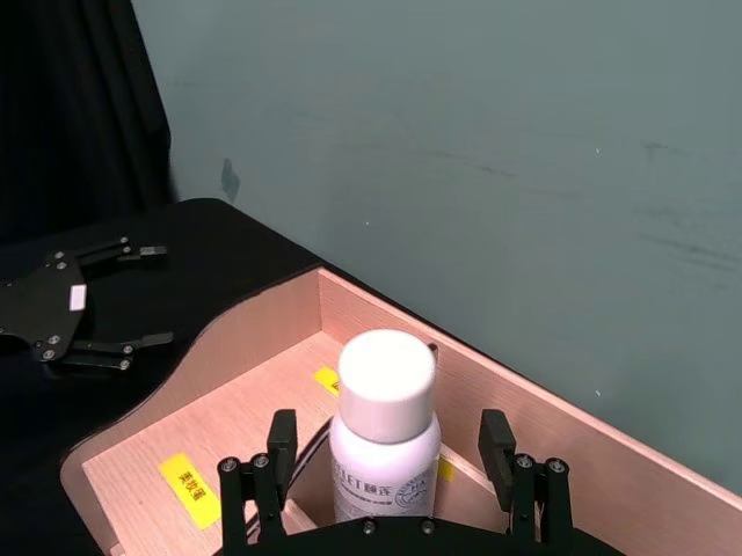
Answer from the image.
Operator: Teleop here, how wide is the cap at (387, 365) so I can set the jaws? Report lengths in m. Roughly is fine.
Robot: Approximately 0.03 metres.
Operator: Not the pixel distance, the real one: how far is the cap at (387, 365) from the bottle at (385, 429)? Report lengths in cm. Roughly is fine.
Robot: Around 2 centimetres.
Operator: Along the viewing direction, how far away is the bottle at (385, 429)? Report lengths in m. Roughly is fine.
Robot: Approximately 0.16 metres.
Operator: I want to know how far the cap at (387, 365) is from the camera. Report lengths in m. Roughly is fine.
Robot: Close to 0.16 metres.
